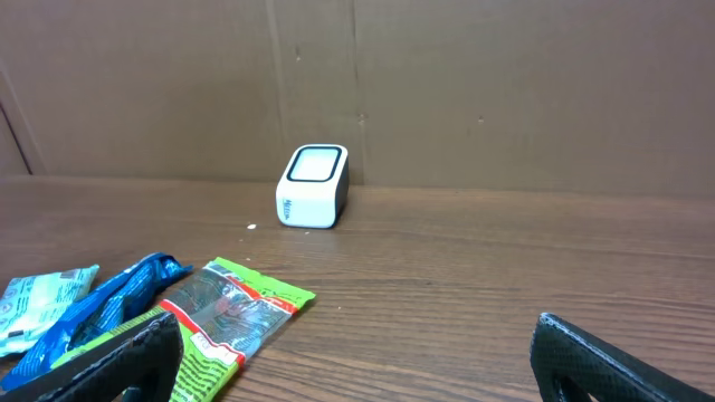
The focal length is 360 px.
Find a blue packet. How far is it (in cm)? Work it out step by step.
Location: (120, 299)
Edge pixels: (80, 300), (101, 333)
Span in the image = √((101 − 80)² + (333 − 300)²) = 39 px
Actual span ≈ 3.8 cm
Distance = focal length × actual span / span in the image = 360 × 3.8 / 39 = 35.1 cm
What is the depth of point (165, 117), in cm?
72.7
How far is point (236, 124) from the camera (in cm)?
69.3
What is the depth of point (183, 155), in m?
0.754
